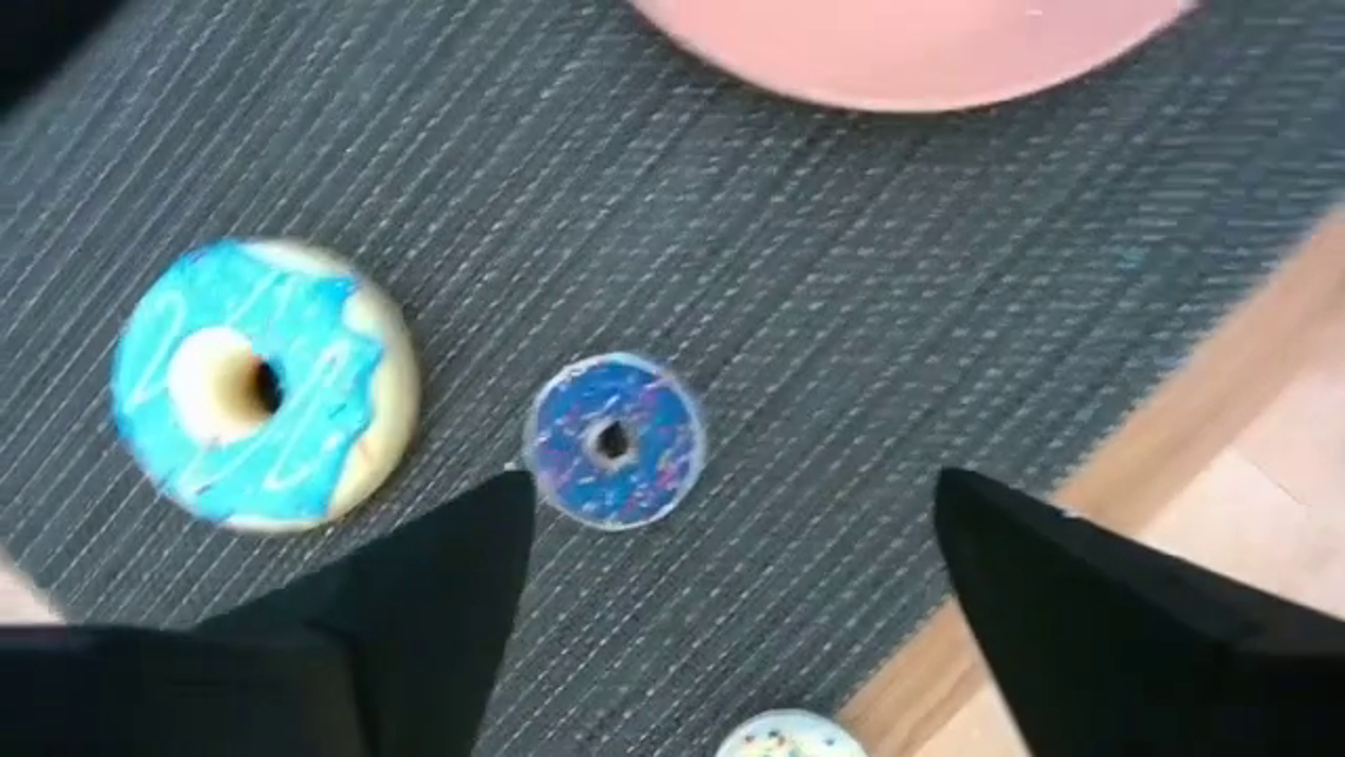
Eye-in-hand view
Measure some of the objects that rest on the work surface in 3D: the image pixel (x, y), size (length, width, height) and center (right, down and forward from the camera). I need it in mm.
blue frosted donut: [259, 385]; [78, 76, 29]; [-110, 1, 194] mm

